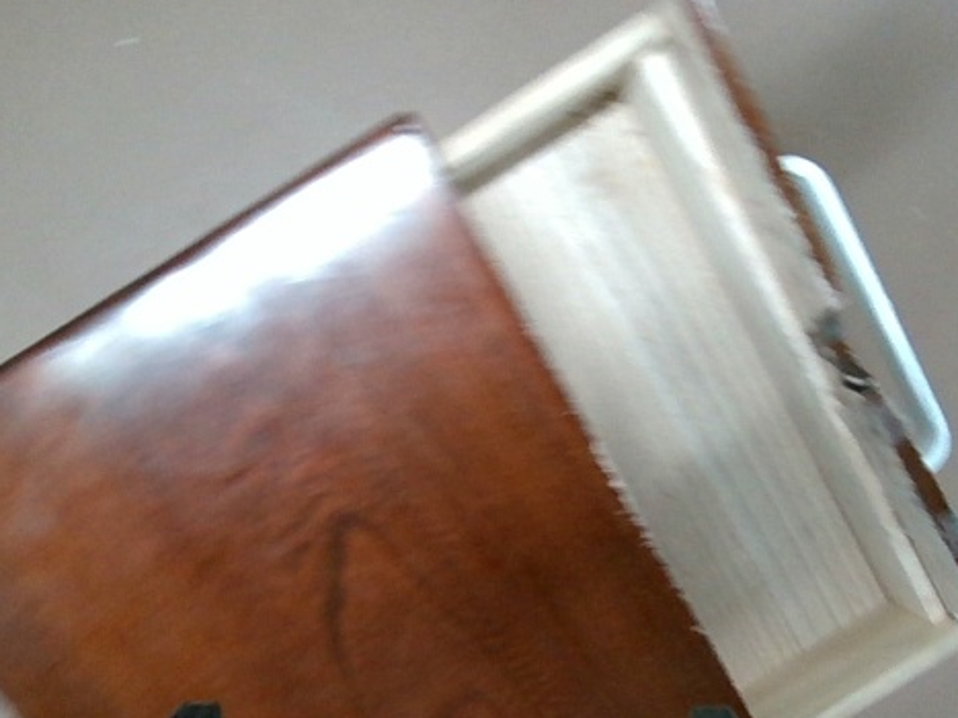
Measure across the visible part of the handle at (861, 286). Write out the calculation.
Actual span ≈ 16.3 cm
Edges: (801, 159), (945, 463)
Span in the image = √((945 − 801)² + (463 − 159)²) = 336 px
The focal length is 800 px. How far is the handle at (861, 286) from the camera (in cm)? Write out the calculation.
Distance from the camera = focal length × actual span ÷ span in the image = 800 × 16.3 ÷ 336 = 38.8 cm
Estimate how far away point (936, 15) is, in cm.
48.3
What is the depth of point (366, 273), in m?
0.294
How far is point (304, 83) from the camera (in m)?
0.475
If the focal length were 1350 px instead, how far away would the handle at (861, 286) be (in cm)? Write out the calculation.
Distance from the camera = focal length × actual span ÷ span in the image = 1350 × 16.3 ÷ 336 = 65.5 cm
